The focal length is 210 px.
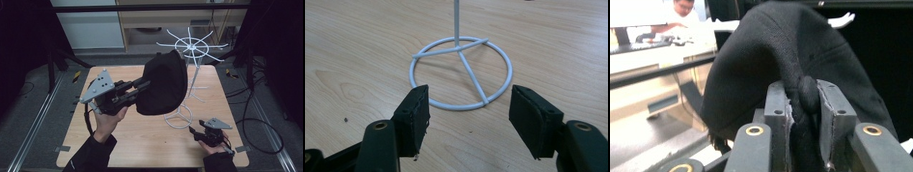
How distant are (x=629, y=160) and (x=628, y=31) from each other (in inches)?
36.86

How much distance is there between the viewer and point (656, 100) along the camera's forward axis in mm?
1510

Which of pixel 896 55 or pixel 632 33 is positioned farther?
pixel 632 33

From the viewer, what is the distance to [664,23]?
1752 mm

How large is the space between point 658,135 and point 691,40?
82.9 centimetres

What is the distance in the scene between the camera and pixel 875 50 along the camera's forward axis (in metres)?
1.057

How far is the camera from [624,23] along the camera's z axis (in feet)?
5.153

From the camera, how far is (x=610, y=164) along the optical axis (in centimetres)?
148.6

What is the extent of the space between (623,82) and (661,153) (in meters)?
0.718

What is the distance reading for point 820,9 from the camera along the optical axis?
1174 millimetres

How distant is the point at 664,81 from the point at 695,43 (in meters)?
0.393

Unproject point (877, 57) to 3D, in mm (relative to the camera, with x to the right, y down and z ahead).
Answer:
(619, -152, 1062)

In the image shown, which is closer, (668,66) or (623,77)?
(623,77)

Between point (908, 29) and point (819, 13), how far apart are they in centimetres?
46.8

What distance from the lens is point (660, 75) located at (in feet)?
3.888

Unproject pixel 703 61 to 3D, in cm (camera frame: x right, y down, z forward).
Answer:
(-38.1, -16.2, 141.9)

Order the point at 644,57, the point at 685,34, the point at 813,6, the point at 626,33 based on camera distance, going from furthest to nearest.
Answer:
the point at 685,34 > the point at 626,33 > the point at 644,57 > the point at 813,6

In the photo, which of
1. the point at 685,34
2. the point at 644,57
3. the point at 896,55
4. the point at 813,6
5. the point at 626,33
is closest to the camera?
the point at 896,55

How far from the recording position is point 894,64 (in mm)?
1020

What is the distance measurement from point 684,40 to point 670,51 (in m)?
0.312

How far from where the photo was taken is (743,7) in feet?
4.824

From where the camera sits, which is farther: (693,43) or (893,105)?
(693,43)

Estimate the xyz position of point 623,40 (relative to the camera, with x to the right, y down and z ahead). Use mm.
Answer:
(-1029, -342, 1651)
